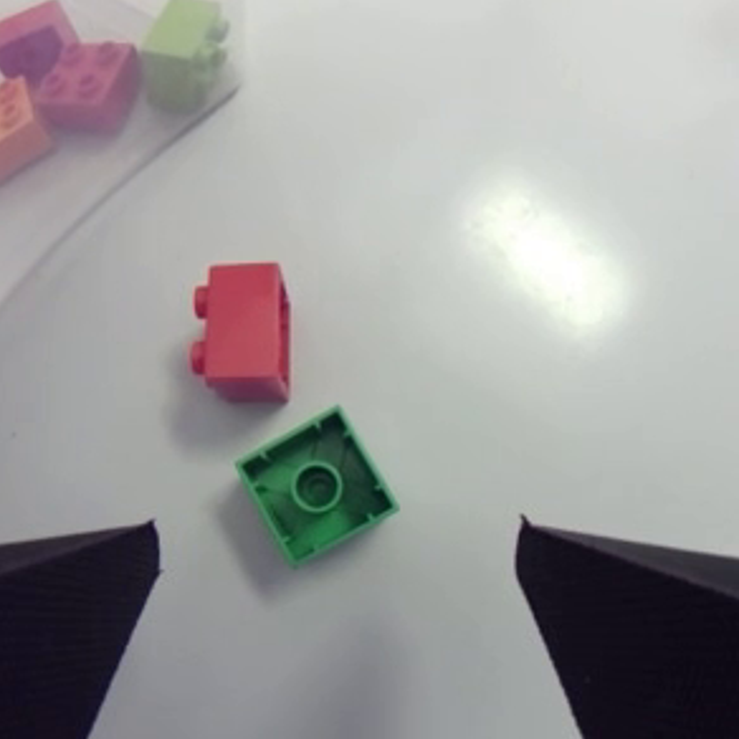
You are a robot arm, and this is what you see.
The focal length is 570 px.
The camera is 169 millimetres above the work surface.
